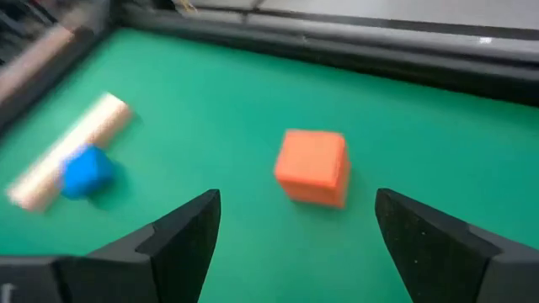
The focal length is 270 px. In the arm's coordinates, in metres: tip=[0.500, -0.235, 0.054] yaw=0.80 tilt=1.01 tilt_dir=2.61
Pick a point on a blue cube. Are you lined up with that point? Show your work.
Blue cube: at (88, 168)
Going straight down, the gripper lands at: (322, 236)
Offset right in the picture ~ -0.169 m
Offset up in the picture ~ 0.062 m
Picture right, in the arm's axes = (cos(yaw), sin(yaw)) = (cos(0.80), sin(0.80)) = (0.697, 0.717)
Picture up, in the arm's axes = (-sin(yaw), cos(yaw)) = (-0.717, 0.697)
Move = offset right * picture right + offset up * picture up = -0.169 * (0.697, 0.717) + 0.062 * (-0.717, 0.697) = (-0.162, -0.078) m
Target = tip + move = (0.500, -0.235) + (-0.162, -0.078) = (0.338, -0.313) m
Distance to move = sqrt((-0.162)**2 + (-0.078)**2) = 0.180 m
Lined up (within 0.02 m)? 0.180 >= 0.02, so no
